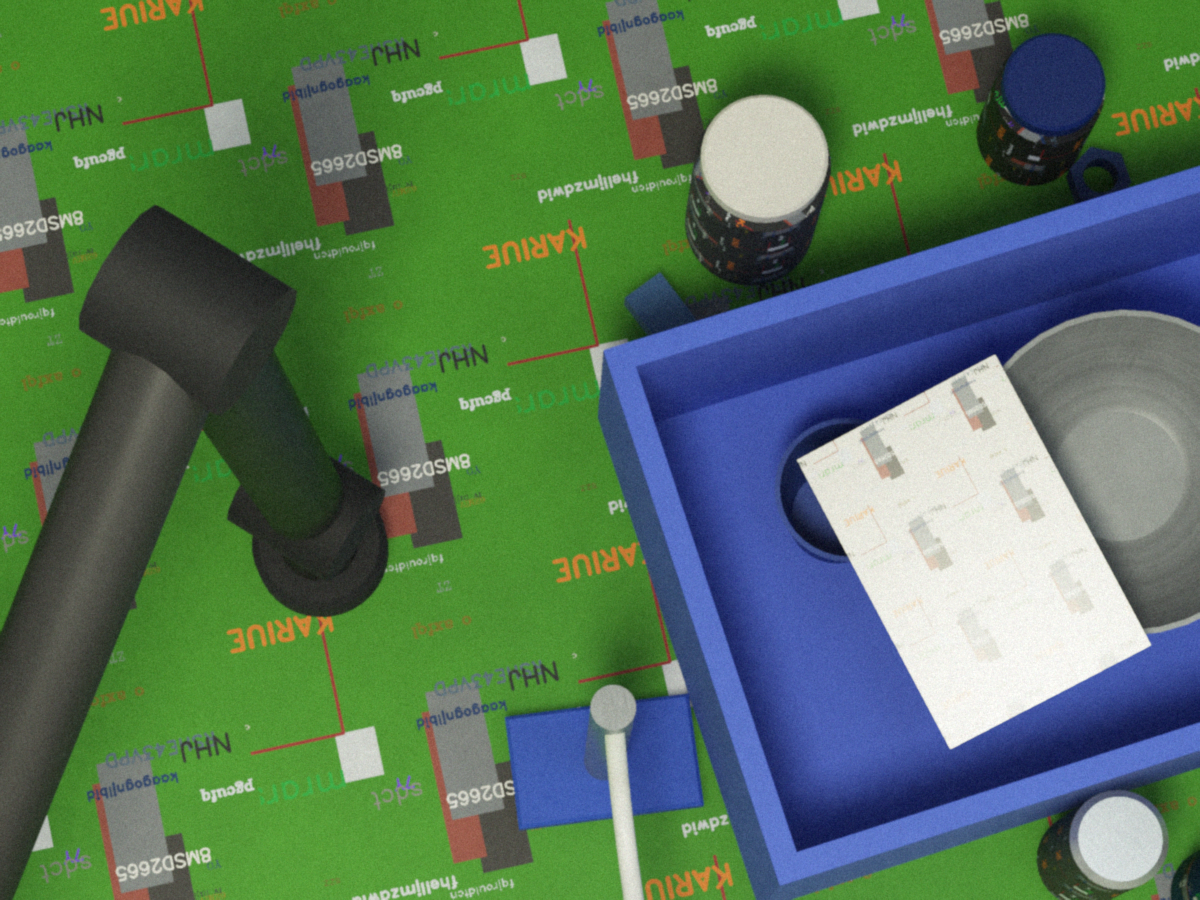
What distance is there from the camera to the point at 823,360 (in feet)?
6.626

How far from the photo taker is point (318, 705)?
200.6 cm

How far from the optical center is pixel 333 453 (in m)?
2.036

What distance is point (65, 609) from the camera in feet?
4.540

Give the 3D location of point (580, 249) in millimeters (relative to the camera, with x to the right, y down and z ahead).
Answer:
(-11, -118, 2063)

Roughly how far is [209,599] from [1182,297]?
0.596 m

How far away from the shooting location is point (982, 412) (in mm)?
1886

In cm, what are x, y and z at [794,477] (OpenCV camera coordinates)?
(11.1, 1.6, 200.1)

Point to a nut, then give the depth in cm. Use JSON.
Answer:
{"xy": [1097, 160], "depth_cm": 206.6}

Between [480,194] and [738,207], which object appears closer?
[738,207]

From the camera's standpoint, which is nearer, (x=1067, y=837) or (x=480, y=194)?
(x=1067, y=837)

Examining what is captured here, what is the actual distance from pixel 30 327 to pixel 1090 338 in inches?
24.21

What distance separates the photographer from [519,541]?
2.027 m

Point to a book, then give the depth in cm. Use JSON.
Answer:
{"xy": [973, 552], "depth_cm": 188.7}

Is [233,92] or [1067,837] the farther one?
[233,92]

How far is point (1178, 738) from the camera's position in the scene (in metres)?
1.840

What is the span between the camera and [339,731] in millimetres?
2003

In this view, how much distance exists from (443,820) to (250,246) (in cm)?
35.7

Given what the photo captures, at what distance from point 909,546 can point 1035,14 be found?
38.6 centimetres
